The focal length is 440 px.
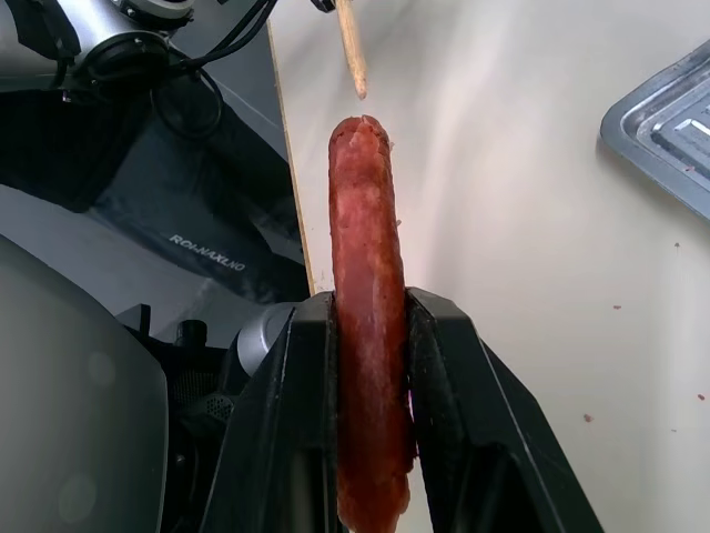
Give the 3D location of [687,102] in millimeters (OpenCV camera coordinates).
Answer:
(132, -64, 171)

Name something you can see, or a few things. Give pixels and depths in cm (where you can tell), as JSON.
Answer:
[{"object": "skewer", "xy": [351, 43]}, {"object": "sausage", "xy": [367, 278], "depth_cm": 8.2}]

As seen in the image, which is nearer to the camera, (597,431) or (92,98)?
(597,431)

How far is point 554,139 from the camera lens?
0.208 meters

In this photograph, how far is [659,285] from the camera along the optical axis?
0.161 metres

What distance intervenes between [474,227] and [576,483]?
17.2 centimetres

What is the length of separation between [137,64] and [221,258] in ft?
1.547

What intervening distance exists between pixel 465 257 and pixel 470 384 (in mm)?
158

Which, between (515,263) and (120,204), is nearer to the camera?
(515,263)

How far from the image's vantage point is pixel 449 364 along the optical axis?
6.6cm

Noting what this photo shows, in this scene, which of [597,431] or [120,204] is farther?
[120,204]

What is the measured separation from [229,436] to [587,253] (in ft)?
0.553

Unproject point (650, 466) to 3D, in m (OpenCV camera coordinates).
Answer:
(0.099, 0.067, 0.144)

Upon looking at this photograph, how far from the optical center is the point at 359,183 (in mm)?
88

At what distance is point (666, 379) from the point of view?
0.150 meters

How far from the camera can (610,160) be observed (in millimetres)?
187

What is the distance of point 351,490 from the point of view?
76 mm

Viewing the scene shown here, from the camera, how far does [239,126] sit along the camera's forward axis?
742 mm
